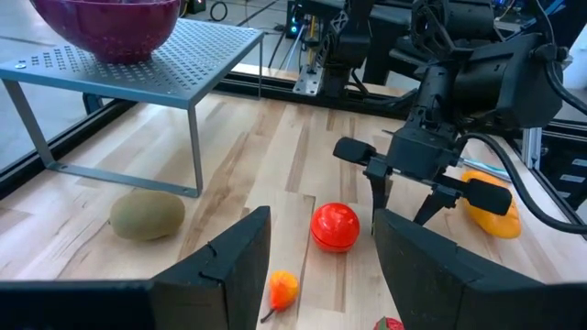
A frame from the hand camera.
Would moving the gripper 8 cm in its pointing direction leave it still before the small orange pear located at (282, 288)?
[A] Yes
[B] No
[A]
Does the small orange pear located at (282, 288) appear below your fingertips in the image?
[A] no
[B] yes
[B]
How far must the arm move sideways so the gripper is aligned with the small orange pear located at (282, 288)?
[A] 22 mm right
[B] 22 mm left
[B]
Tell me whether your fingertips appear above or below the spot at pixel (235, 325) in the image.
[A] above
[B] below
[A]
